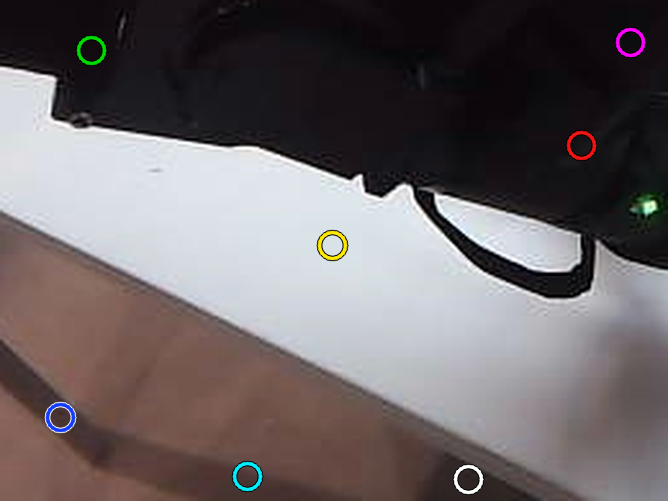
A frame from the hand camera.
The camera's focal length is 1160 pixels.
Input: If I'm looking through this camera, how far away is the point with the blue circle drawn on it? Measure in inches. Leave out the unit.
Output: 51.3
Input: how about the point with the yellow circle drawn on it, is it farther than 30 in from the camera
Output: No
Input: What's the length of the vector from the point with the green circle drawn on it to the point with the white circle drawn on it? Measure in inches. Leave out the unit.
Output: 40.3
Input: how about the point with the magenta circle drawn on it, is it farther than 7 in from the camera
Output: Yes
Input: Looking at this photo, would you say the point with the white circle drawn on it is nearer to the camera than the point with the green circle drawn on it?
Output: No
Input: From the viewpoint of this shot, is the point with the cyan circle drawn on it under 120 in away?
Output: Yes
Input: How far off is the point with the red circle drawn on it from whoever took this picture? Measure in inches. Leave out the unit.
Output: 10.8
